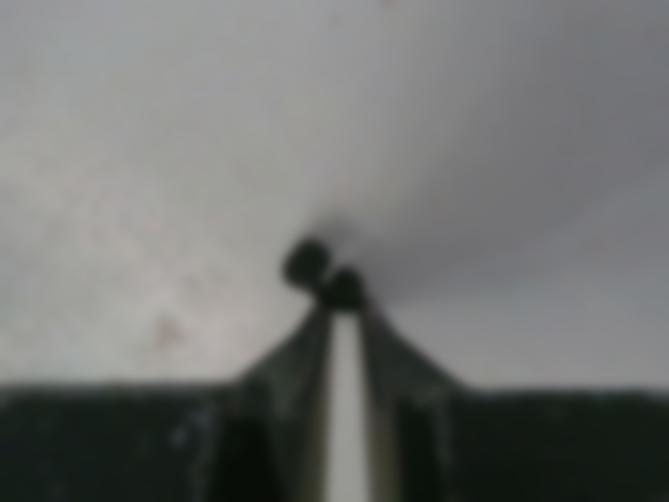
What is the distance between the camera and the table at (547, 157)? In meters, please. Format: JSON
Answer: {"answer_m": 0.132}
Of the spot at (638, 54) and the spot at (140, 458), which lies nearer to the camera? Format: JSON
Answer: {"answer": "spot at (140, 458)"}
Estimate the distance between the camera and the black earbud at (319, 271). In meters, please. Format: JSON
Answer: {"answer_m": 0.142}
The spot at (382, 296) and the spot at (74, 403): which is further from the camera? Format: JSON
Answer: {"answer": "spot at (382, 296)"}
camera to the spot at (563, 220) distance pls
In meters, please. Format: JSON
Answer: {"answer_m": 0.140}
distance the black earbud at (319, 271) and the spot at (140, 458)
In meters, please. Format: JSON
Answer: {"answer_m": 0.110}
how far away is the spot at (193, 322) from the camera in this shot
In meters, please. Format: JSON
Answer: {"answer_m": 0.157}
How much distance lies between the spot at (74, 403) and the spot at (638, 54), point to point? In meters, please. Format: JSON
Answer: {"answer_m": 0.149}
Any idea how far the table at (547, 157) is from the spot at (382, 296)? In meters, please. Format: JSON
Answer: {"answer_m": 0.067}
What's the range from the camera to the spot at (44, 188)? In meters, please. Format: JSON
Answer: {"answer_m": 0.139}
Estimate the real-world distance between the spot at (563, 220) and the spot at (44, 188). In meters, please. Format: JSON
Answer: {"answer_m": 0.161}
